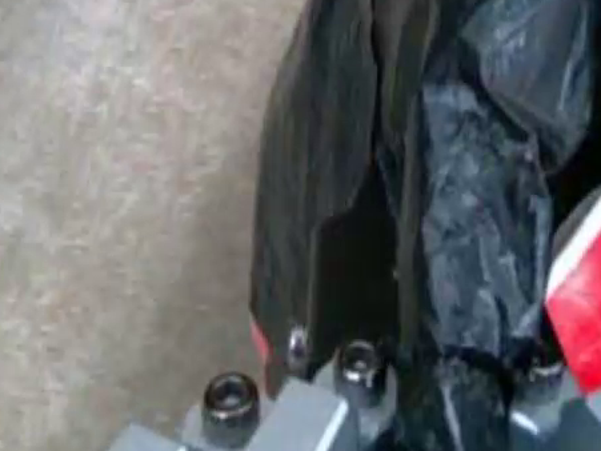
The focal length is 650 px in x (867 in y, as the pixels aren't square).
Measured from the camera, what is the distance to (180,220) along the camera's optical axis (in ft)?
1.184

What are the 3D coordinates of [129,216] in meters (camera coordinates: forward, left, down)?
(0.352, 0.090, -0.004)

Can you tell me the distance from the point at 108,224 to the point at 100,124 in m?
0.041

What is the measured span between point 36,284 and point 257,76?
0.488 ft

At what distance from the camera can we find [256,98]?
38.6cm

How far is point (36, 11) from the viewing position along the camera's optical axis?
0.351 metres

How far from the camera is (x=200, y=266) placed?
1.185 feet

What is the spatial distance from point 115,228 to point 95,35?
8.1 centimetres

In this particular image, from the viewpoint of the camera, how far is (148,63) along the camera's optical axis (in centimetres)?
36.7

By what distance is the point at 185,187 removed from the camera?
36.4 cm

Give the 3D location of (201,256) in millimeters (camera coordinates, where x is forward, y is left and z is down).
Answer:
(362, 54, 13)

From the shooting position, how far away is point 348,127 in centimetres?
13.6

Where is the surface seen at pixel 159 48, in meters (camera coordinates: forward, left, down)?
(0.370, 0.079, -0.075)

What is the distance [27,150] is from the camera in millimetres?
340

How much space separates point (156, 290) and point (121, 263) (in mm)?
21

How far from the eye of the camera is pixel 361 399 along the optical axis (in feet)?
0.322

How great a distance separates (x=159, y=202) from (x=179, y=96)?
0.047 meters
